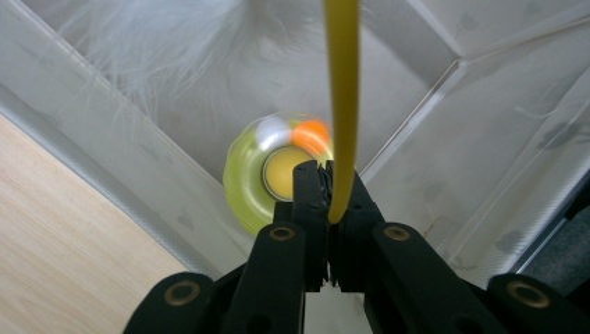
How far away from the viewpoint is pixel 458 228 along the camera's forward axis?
6.31 inches

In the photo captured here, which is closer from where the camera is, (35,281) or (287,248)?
(287,248)

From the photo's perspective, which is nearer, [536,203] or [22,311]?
[536,203]

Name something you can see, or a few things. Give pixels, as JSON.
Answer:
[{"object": "round yellow-green toy", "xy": [260, 173]}, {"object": "thin yellow stick", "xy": [343, 105]}]

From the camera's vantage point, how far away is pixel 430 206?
0.20m

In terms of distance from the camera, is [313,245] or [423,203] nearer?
[313,245]

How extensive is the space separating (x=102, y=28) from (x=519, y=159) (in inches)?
14.00

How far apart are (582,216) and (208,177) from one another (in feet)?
4.32

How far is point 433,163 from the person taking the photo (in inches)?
9.09

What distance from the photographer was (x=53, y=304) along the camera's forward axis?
0.969 feet

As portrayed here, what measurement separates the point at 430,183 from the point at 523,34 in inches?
6.01

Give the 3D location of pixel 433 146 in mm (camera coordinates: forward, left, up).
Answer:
(251, -116, 17)

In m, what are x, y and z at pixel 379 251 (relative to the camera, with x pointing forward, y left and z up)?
(0.068, -0.019, -0.019)

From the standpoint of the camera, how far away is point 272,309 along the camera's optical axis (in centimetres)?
5.2

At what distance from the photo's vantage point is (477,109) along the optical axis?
23.4 cm

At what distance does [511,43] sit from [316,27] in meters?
0.17

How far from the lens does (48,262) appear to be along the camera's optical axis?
293 mm

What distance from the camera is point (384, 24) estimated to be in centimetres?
30.9
